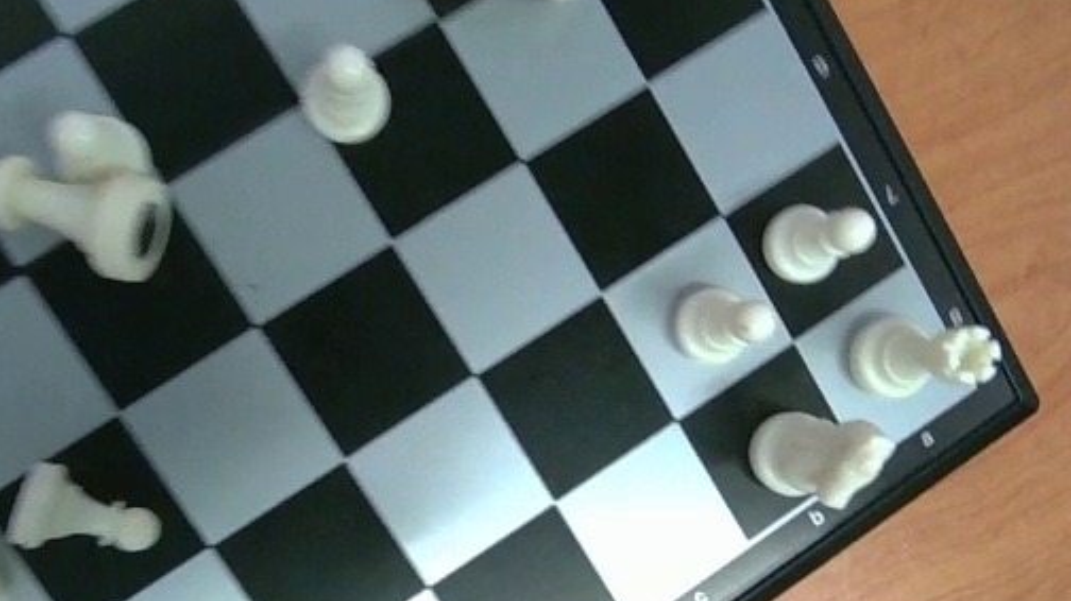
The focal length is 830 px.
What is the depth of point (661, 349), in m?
0.176
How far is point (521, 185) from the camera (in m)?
0.169
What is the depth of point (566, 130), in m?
0.170
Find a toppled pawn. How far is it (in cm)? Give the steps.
Pixel: (56, 508)
Edge pixels: (18, 498), (153, 543)
Apparent span = √((153 - 18)² + (543 - 498)²) = 142 px
Physical span ≈ 2.5 cm
Distance = focal length × physical span / apparent span = 830 × 2.5 / 142 = 14.6 cm
